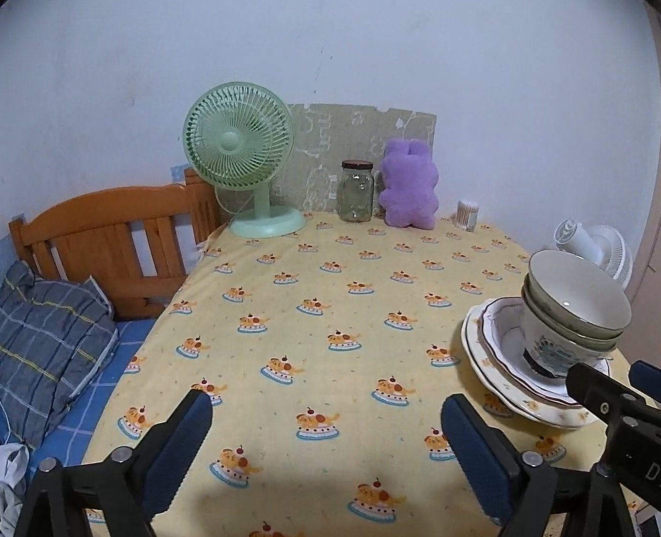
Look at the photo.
Operator: closer one? the spot at pixel (149, 357) / the spot at pixel (270, 158)
A: the spot at pixel (270, 158)
B: the spot at pixel (149, 357)
Robot: B
Operator: What's the camera depth reading for the spot at pixel (463, 119)?
A: 65.6 cm
B: 36.3 cm
C: 118.4 cm
D: 213.6 cm
Robot: A
Operator: How far is it from the spot at pixel (116, 459) over to the spot at pixel (464, 528)?
A: 6.8 cm
B: 23.0 cm
C: 12.6 cm
D: 3.7 cm
Robot: B
Operator: From where this photo was taken, how far away is the spot at pixel (116, 459)?
A: 5.3 cm
B: 2.7 cm
C: 10.6 cm
D: 1.3 cm
Robot: A
